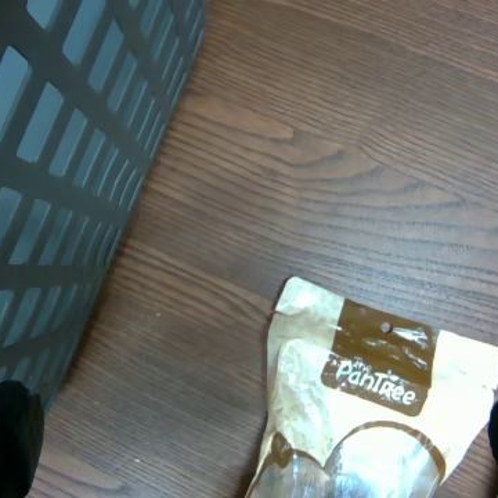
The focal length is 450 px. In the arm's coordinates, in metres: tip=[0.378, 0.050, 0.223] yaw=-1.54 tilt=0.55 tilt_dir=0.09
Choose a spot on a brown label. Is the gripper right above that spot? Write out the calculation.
Brown label: pixel (379, 365)
Going straight down, the gripper lands at: (260, 328)
Error right in the image ≈ 0.080 m
Error up in the image ≈ -0.022 m
Image right, in the arm's axes = (cos(yaw), sin(yaw)) = (cos(-1.54), sin(-1.54)) = (0.031, -1.000)
Image up, in the arm's axes = (-sin(yaw), cos(yaw)) = (1.000, 0.031)
Move = error right * image right + error up * image up = 0.080 * (0.031, -1.000) + (-0.022) * (1.000, 0.031) = (-0.020, -0.081) m
Target = tip + move = (0.378, 0.050) + (-0.020, -0.081) = (0.358, -0.031) m
Distance to move = sqrt((-0.020)^2 + (-0.081)^2) = 0.083 m
Lined up (within 0.02 m)? 0.083 >= 0.02, so no
